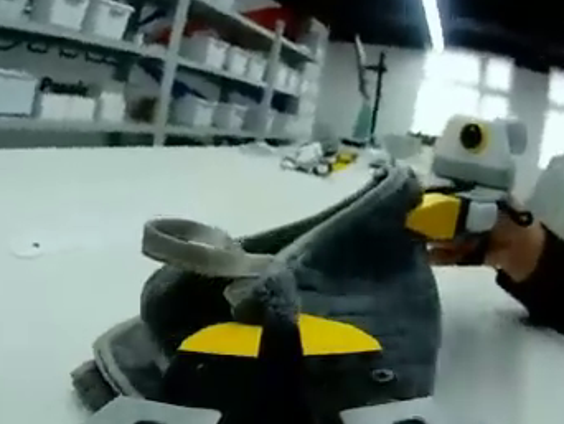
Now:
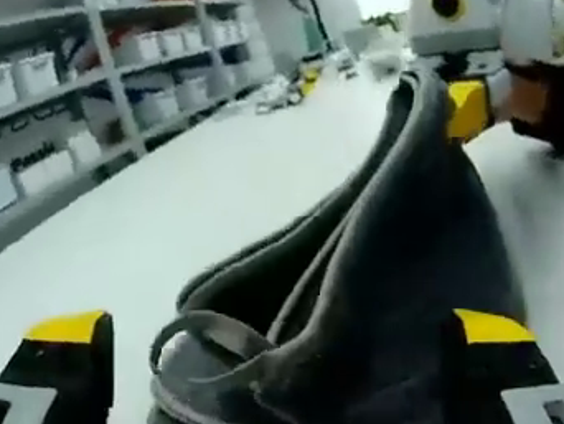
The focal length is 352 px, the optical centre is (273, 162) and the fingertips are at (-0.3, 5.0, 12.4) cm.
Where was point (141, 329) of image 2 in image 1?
[85, 306]
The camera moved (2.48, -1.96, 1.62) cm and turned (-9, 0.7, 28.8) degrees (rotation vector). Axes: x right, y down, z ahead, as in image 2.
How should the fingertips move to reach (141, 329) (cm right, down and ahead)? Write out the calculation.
In image 1: (85, 306)
Lens distortion: too large to triangulate
Depth ≈ 29.6 cm
Right of the camera ≈ -12.8 cm
Down from the camera ≈ 16.2 cm
From the fingertips = (right, down, depth) − fingertips = (-12.8, 16.2, 29.6) − (-0.3, 5.0, 12.4) = (-12.5, 11.2, 17.2) cm
Between the fingers? no
